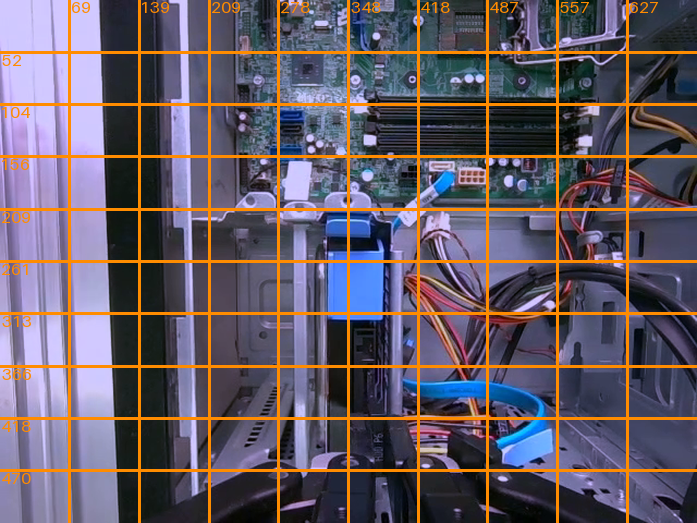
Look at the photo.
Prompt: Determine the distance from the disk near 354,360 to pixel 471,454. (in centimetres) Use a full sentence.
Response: distance from the disk near 354,360 to pixel 471,454 is roughly 6.1 cm

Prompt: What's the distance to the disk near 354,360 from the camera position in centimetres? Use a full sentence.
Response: The disk near 354,360 lies at roughly 17.1 cm from the camera.

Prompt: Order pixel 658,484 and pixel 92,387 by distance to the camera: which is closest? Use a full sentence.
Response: Pixel 658,484 and pixel 92,387 differ in depth, and the closer of them is pixel 658,484.

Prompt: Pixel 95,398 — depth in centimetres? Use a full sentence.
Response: From the viewpoint of this photo, pixel 95,398 is 33.3 cm away.

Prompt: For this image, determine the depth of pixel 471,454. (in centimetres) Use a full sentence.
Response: The camera is separated from pixel 471,454 by 12.2 cm.

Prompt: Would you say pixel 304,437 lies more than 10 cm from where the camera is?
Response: yes

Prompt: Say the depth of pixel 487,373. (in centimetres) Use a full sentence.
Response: In this image, the depth of pixel 487,373 is roughly 32.0 cm.

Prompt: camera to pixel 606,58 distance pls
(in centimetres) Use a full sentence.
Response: The estimated depth of pixel 606,58 from the camera is 28.1 cm.

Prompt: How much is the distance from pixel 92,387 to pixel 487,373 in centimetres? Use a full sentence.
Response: distance from pixel 92,387 to pixel 487,373 is roughly 30.4 cm

